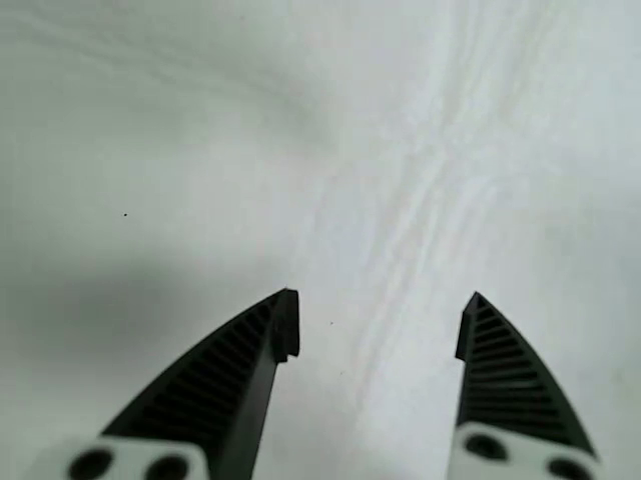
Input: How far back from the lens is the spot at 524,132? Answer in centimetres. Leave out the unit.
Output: 16.6
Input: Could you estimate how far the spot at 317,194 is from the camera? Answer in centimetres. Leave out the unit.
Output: 17.6
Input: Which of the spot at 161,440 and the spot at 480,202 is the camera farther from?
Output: spot at 480,202
